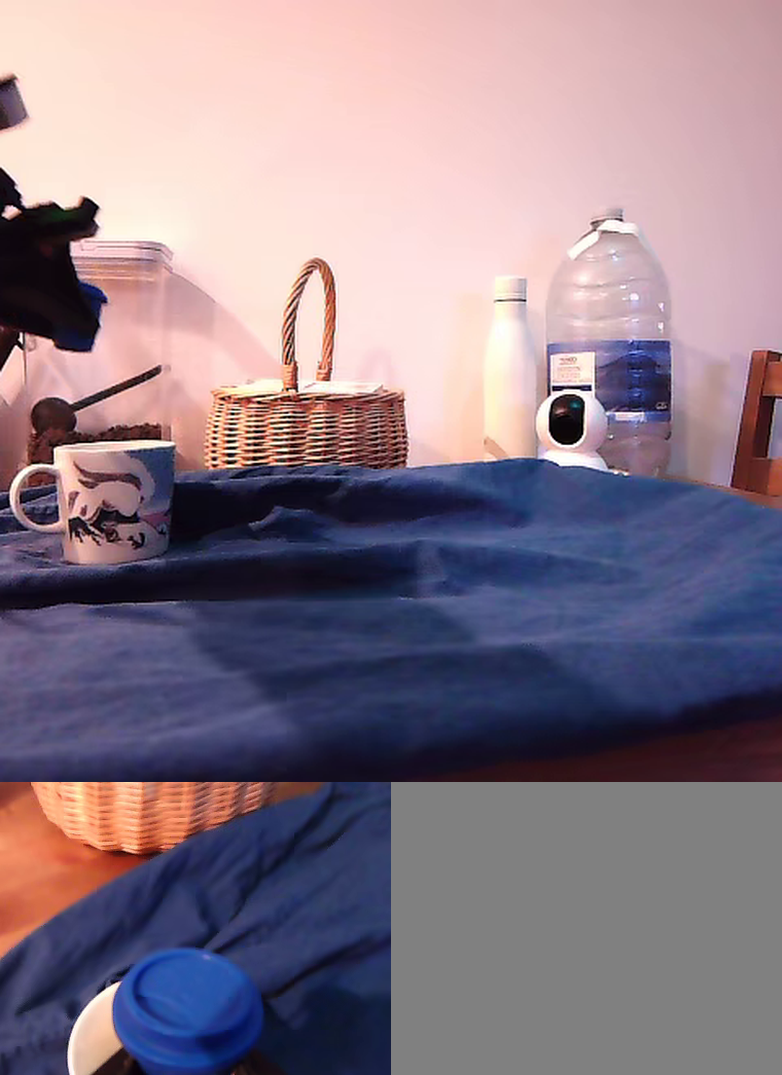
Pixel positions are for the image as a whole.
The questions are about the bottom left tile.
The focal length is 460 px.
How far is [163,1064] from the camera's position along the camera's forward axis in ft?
0.31

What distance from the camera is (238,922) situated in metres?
0.32

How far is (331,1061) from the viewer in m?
0.29

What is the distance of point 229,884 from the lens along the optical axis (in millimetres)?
370

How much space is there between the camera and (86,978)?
0.30 metres

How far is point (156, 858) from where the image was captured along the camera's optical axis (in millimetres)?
347

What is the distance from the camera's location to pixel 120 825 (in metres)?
0.36

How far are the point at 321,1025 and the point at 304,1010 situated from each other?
0.047ft

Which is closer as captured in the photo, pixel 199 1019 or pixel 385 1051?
pixel 199 1019

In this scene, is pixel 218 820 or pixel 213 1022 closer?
pixel 213 1022

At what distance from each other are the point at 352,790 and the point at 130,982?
0.40 metres

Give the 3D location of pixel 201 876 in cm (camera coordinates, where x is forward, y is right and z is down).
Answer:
(36.7, 0.5, -4.0)

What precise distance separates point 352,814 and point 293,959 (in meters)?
0.20

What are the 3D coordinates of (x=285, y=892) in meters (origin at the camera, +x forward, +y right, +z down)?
(0.343, 0.065, -0.026)

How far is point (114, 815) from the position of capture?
0.35 metres

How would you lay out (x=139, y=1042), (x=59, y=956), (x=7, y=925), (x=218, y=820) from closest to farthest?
(x=139, y=1042) < (x=59, y=956) < (x=7, y=925) < (x=218, y=820)

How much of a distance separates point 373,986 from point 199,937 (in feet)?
0.42
